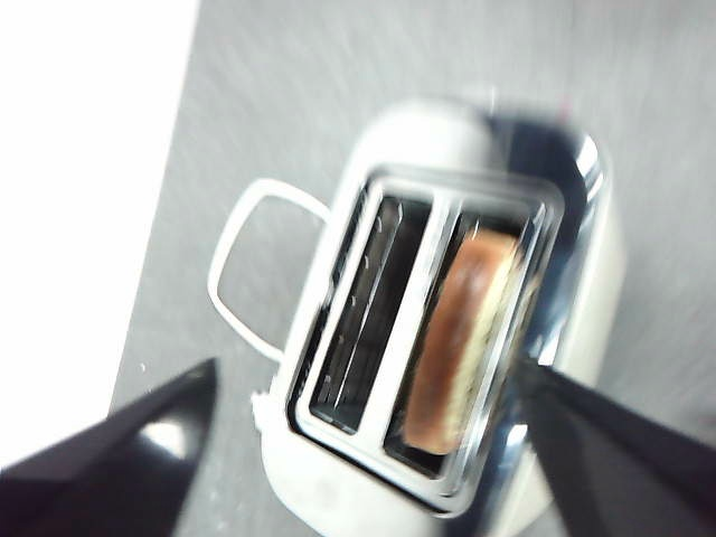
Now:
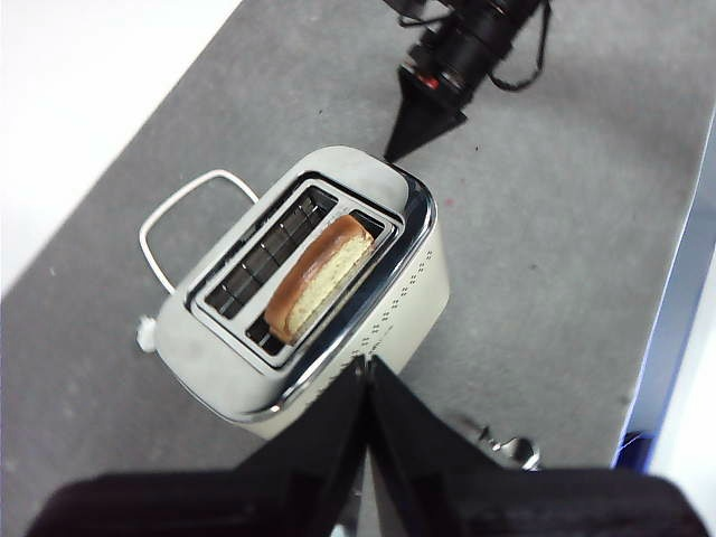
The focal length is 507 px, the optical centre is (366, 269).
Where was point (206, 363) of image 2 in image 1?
[348, 509]
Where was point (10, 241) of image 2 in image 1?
[89, 351]
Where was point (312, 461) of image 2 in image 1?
on the gripper
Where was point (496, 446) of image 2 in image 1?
out of view
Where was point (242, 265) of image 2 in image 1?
[338, 339]
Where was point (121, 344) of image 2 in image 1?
[241, 426]
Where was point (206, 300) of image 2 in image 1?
[311, 407]
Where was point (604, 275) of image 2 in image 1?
out of view
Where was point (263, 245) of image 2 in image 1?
[354, 300]
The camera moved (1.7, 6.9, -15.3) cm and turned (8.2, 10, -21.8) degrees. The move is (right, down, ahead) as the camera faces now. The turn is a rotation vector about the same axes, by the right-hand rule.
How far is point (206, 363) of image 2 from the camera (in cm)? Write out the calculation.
Match in image 1: (348, 509)
Lens distortion: small
Without the rotation = (348, 509) rotated by (-8.2, -10, 21.8) degrees = (140, 570)
Shift in y = 570 - 363 = 207 px
Pixels from centre = 570 - 269 = 301 px
Depth = (focal length * move down - pixels from centre * move ahead) / shift = (507 * 6.9 - 301 * (-15.3)) / 207 = (3498.3 - (-4605.3)) / 207 = 8103.6 / 207 = 39.1 cm
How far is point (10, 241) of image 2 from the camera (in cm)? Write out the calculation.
Match in image 1: (89, 351)
Lens distortion: small
Without the rotation = (89, 351) rotated by (-8.2, -10, 21.8) degrees = (-73, 296)
Shift in x = -73 - 10 = -83 px
Pixels from centre = -73 - 366 = -439 px
Depth = (focal length * move right - pixels from centre * move ahead) / shift = (507 * 1.7 - (-439) * (-15.3)) / (-83) = (861.9 - 6716.7) / (-83) = -5854.8 / (-83) = 70.5 cm
